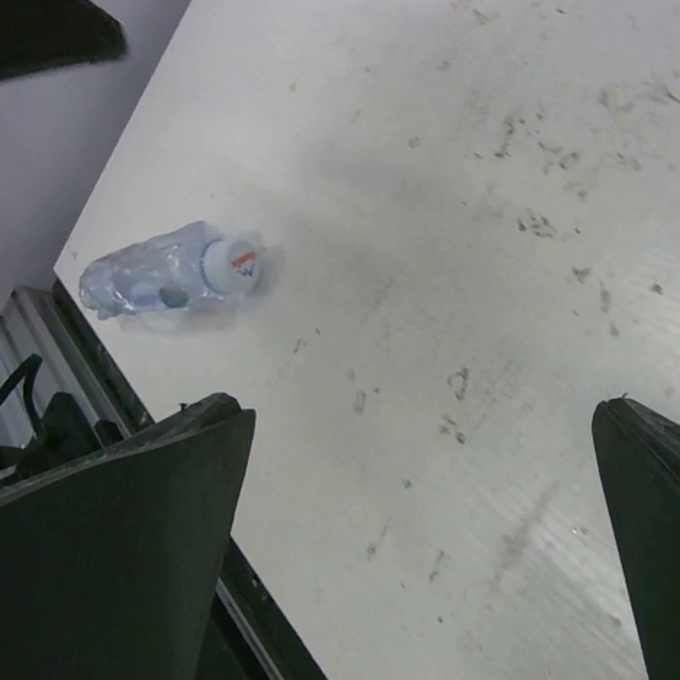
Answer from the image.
> If the gripper moved sideways into the bottle at (192, 267), which side of the gripper, left or right, would lead into the contact, as the camera sees it?
left
> Would the bottle at (192, 267) have to move rightward in the picture to reach its centre?
yes
> Which direction, left or right, would a camera pan that heads toward the white cap at (231, 255)?
left
